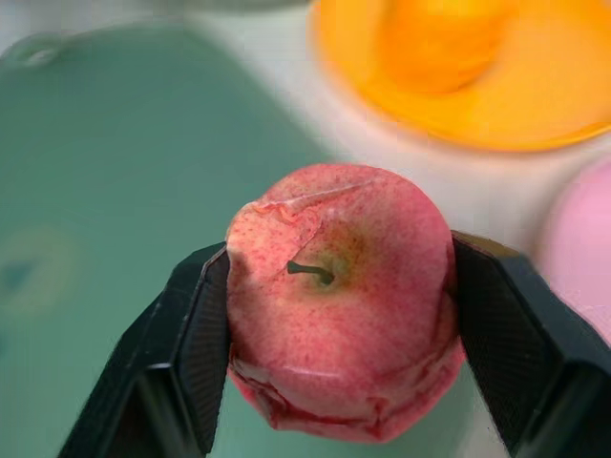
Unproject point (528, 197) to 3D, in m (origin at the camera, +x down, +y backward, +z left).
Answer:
(-0.016, -0.189, -0.115)

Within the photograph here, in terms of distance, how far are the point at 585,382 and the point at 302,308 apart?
51 millimetres

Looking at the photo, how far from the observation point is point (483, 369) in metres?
0.07

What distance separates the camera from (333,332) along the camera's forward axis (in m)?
0.08

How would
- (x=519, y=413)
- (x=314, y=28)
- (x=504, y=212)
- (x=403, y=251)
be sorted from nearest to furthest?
(x=519, y=413), (x=403, y=251), (x=504, y=212), (x=314, y=28)

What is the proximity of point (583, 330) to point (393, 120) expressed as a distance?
0.595ft

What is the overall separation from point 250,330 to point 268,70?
0.691 ft

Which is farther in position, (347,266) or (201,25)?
(201,25)

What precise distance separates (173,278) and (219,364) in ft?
0.07

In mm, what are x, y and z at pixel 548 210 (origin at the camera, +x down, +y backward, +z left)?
(-9, -182, -121)

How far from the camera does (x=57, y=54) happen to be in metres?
0.26

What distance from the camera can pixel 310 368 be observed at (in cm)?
7.4

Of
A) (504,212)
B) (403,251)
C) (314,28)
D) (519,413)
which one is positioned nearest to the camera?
(519,413)

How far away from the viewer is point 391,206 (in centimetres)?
9.2

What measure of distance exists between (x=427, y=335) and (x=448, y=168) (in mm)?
151

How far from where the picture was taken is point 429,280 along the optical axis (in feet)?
0.27

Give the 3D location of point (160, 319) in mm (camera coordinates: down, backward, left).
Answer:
(16, -65, 24)

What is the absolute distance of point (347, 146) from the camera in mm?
215

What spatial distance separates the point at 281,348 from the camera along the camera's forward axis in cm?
7.7

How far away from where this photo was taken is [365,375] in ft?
0.24

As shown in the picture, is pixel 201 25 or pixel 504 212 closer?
pixel 504 212

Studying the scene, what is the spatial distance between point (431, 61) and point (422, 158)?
71 millimetres

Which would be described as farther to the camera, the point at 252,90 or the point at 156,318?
the point at 252,90
